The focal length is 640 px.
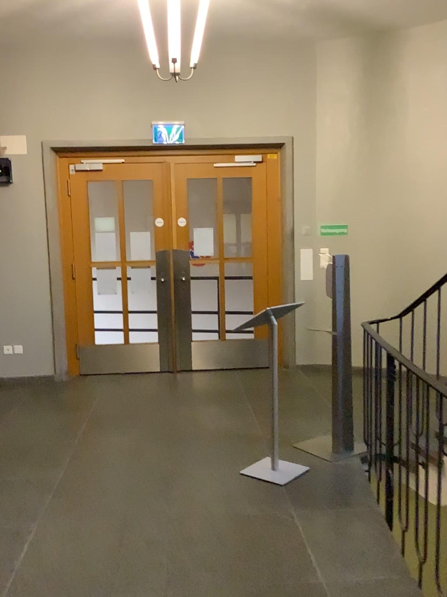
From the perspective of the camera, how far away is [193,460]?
4.23m

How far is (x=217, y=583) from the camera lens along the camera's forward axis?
9.06 feet

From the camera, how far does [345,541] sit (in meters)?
3.10

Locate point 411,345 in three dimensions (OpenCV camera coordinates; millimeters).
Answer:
(1184, 298, 4015)

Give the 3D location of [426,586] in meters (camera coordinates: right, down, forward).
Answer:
(0.85, 1.19, 2.65)

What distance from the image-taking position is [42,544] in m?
3.11

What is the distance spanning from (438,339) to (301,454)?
125cm

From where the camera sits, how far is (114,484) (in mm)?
3839

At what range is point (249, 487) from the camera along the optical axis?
3.79 metres

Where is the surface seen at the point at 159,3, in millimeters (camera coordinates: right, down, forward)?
(-435, -2014, 4347)

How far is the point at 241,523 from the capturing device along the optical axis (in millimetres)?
3325

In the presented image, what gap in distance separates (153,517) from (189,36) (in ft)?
10.3

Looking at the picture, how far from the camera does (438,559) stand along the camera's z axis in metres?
2.69

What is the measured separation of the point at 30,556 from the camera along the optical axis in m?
3.00
